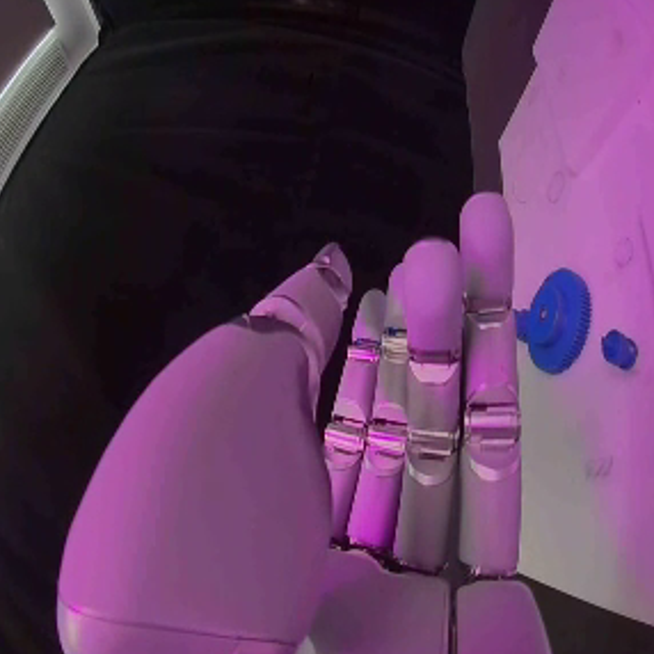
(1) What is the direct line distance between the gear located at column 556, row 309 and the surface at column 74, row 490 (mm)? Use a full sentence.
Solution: The segment joining the gear located at column 556, row 309 and the surface at column 74, row 490 has a length of 891 millimetres.
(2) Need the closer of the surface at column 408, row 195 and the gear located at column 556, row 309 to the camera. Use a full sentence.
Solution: Checking the surface at column 408, row 195 against the gear located at column 556, row 309, the one with less depth is the gear located at column 556, row 309.
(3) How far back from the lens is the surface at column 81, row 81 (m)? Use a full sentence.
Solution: The surface at column 81, row 81 has a depth from the camera of 1.053 metres.
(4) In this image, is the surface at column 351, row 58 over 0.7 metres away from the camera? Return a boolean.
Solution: True
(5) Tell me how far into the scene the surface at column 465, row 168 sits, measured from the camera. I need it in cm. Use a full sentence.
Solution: The surface at column 465, row 168 is at a depth of 80.4 centimetres.
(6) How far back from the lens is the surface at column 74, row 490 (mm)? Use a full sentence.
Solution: The distance between the lens and the surface at column 74, row 490 is 533 millimetres.
